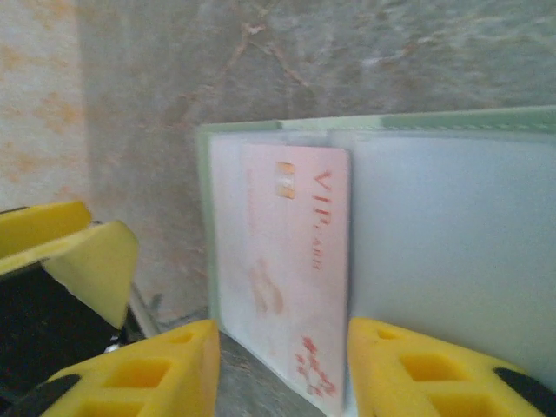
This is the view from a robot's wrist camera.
- Checking: how far is the spot at (x=155, y=189) from my camera right now? Answer in inches. Use a full sentence.
- Looking through the camera, the spot at (x=155, y=189) is about 10.3 inches away.
- How much distance separates the camera from the spot at (x=325, y=137)? Answer in inches. Use a full sentence.
- The distance between the camera and the spot at (x=325, y=137) comes out to 4.2 inches.
- Is the distance from the camera to the spot at (x=280, y=298) smaller than the distance from the camera to the spot at (x=513, y=321)? Yes or no?
- no
- Distance, the spot at (x=280, y=298) to the spot at (x=155, y=189)? Answer in inches. Use a full sentence.
- The direct distance between the spot at (x=280, y=298) and the spot at (x=155, y=189) works out to 6.8 inches.
- Tell me how far into the scene the spot at (x=482, y=40) sits, measured from the camera. Answer in inches. Use a full sentence.
- The z-distance from the camera to the spot at (x=482, y=40) is 2.7 inches.
- How far from the camera would you say the spot at (x=308, y=280) is? Answer in inches. Use a full sentence.
- The picture puts the spot at (x=308, y=280) at a depth of 4.3 inches.
